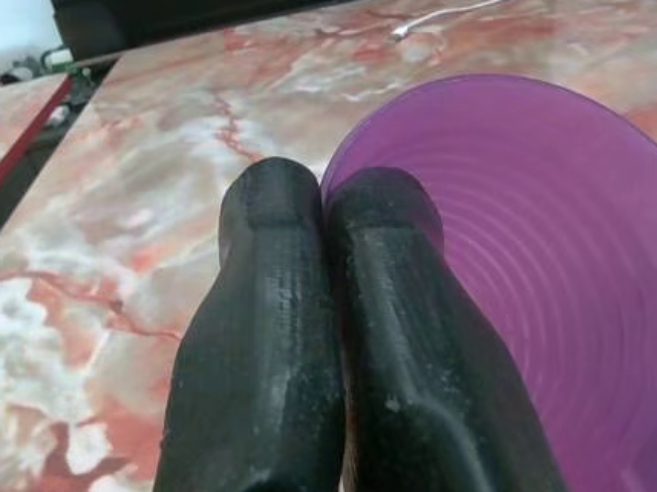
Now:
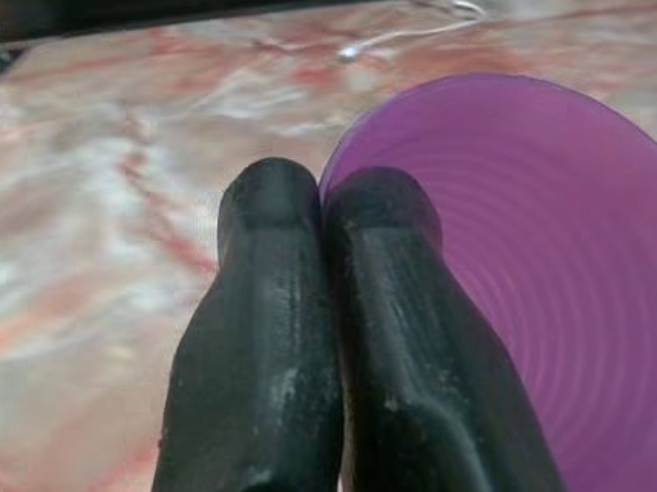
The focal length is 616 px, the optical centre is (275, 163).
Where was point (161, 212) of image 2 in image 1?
hidden
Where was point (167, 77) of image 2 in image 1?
[245, 66]
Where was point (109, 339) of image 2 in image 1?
hidden
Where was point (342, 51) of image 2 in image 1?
[394, 31]
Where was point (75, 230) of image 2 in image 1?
[193, 183]
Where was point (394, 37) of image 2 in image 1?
[440, 15]
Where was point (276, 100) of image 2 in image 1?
[341, 75]
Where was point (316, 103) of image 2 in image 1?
[376, 74]
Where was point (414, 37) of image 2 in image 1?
[458, 13]
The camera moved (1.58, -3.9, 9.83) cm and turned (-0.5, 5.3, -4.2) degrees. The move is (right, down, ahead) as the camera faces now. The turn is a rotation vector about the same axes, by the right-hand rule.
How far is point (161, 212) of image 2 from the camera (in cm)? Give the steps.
Match in image 1: hidden, so can't triangulate
Depth ≈ 40.9 cm
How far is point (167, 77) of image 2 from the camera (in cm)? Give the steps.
Match in image 1: (245, 66)
Lens distortion: small
With the camera's turn undone = (245, 66) rotated by (0.5, -5.3, 4.2) degrees = (195, 56)
Shift in x = 195 - 167 = 28 px
Pixels from centre = 195 - 275 = -80 px
Depth = (focal length · move right - pixels from centre · move ahead) / shift = (616 · 1.58 - (-80) · 9.83) / 28 = (973.28 - (-786.4)) / 28 = 1759.68 / 28 = 62.8 cm
